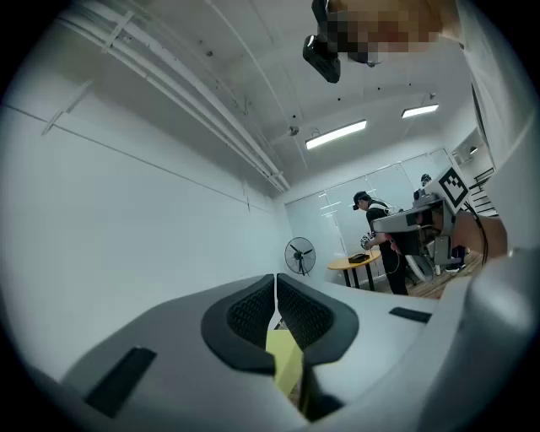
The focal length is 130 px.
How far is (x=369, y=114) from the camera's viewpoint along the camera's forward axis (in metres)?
2.064

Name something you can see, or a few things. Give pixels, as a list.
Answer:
- cloth (285, 359)

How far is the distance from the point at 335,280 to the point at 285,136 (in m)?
3.300

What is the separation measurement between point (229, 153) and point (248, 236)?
151.9 cm

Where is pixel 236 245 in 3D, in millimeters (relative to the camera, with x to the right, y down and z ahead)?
(-424, 397, 1508)

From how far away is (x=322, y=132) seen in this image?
8.344 feet

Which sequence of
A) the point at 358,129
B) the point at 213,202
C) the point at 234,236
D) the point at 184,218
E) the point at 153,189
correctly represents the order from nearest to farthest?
the point at 153,189
the point at 184,218
the point at 213,202
the point at 234,236
the point at 358,129

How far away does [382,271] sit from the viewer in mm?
2056

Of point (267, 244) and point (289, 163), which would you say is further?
point (289, 163)

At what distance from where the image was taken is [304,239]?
264.5cm

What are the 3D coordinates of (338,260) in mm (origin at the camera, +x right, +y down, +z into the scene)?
(1319, 912, 2237)

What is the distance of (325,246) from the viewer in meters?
2.698

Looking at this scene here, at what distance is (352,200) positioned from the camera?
8.631ft

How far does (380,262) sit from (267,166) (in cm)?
306.4

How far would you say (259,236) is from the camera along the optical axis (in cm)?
209.7

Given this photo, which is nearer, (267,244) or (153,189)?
(153,189)

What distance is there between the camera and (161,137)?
92.2cm

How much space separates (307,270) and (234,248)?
1.766m
